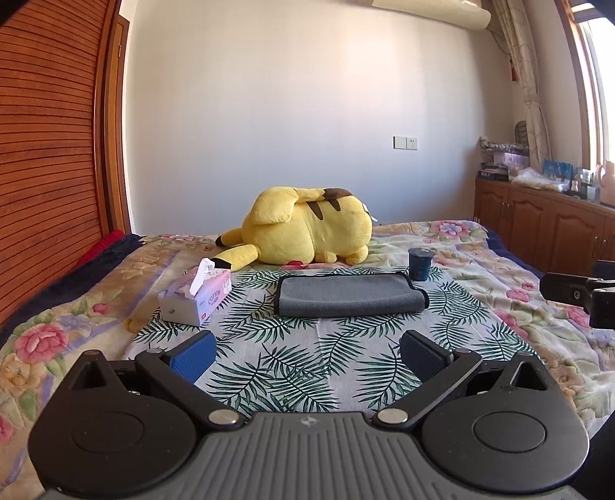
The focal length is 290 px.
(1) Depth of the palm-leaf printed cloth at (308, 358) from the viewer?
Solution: around 39.3 cm
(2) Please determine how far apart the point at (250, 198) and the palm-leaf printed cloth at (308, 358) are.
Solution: around 151.3 cm
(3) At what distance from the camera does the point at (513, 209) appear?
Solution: around 138.3 cm
